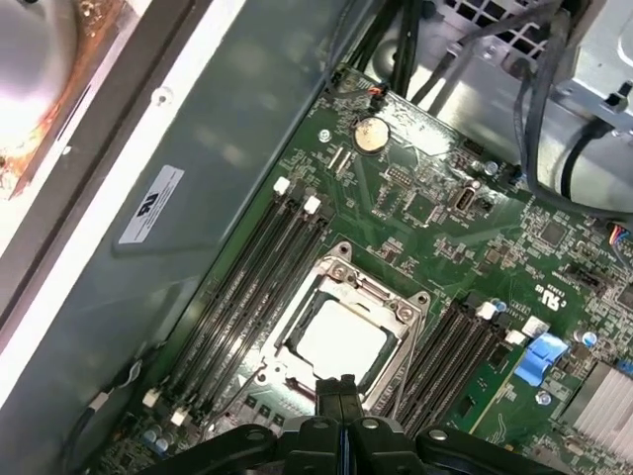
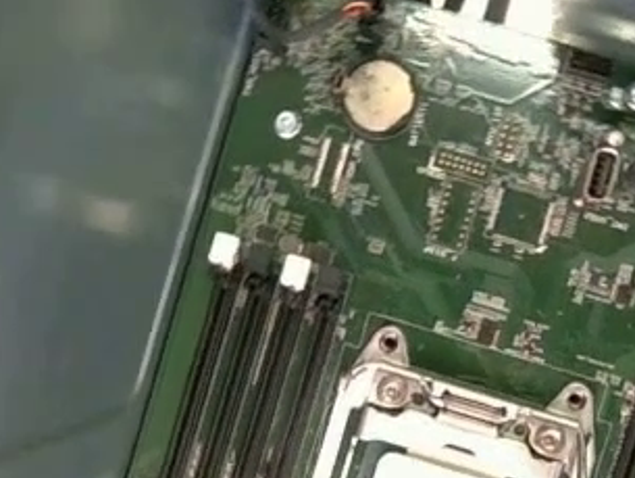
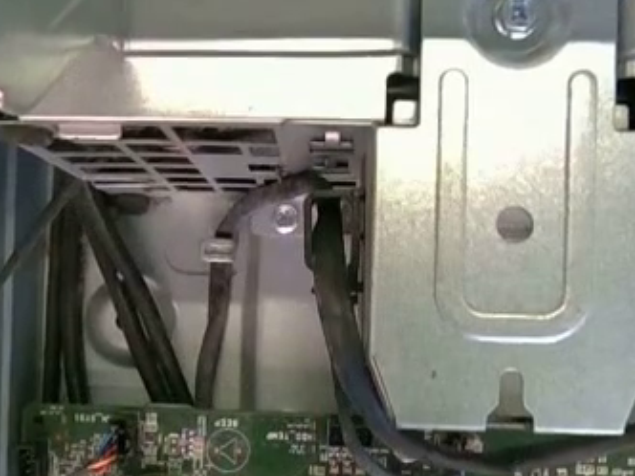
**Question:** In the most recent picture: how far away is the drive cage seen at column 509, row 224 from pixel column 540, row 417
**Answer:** Approximately 34 mm

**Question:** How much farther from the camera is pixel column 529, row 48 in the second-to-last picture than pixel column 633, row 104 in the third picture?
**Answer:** 98 mm

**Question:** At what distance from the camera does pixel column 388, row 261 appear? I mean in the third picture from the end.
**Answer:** Approximately 236 mm

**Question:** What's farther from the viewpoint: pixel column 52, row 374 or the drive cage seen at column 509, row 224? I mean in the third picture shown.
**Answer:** Pixel column 52, row 374

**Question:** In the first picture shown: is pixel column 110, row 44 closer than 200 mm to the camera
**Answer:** No

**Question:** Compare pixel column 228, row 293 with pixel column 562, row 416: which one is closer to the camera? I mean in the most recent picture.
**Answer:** Pixel column 562, row 416

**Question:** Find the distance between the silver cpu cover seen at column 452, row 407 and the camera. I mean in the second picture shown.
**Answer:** Approximately 226 mm

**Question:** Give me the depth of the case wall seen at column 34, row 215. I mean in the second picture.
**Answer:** Approximately 155 mm

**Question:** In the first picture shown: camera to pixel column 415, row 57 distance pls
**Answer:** Approximately 251 mm

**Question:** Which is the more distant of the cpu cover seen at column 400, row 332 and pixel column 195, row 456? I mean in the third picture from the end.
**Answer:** The cpu cover seen at column 400, row 332

